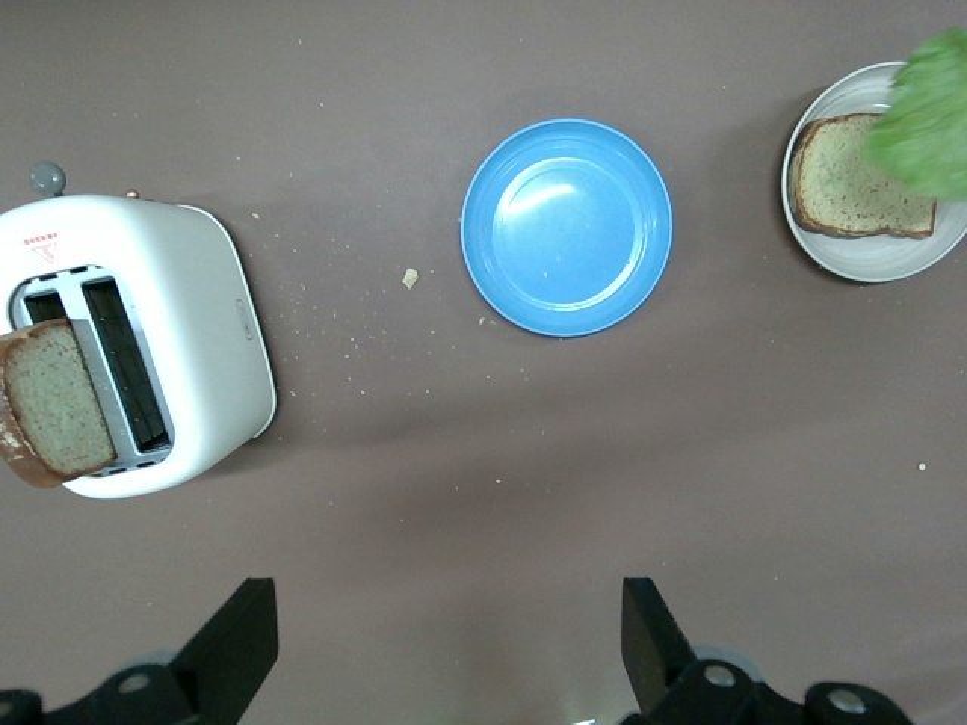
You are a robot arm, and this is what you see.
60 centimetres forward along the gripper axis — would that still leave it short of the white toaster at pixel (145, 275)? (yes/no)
no
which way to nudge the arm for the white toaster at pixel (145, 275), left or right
left
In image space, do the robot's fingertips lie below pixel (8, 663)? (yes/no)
no
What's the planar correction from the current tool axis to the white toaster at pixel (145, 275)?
left 23.1 centimetres / up 10.6 centimetres
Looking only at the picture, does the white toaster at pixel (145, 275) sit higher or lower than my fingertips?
higher
